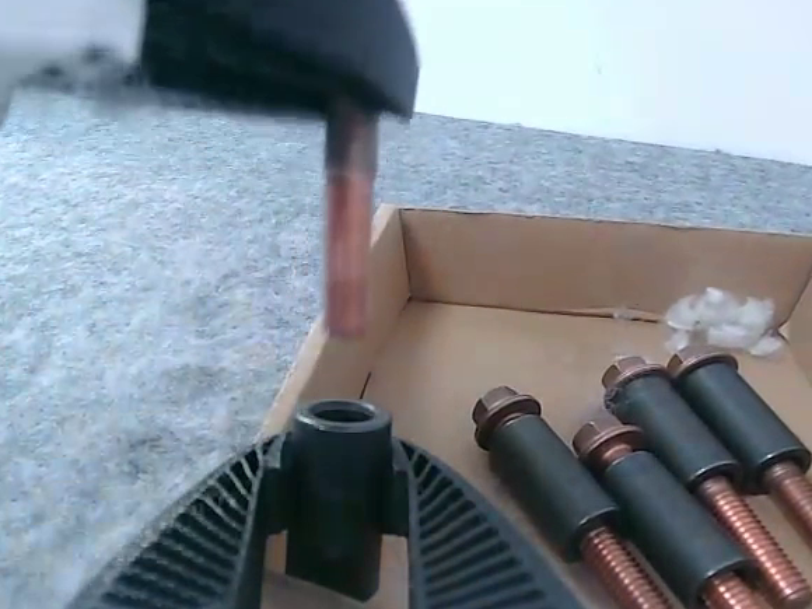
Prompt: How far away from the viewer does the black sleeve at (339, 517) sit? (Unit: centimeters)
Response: 11.5 cm, roughly.

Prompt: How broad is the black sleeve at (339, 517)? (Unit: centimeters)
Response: Something like 2.0 cm.

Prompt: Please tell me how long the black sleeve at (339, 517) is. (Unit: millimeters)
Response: Probably 37 mm.

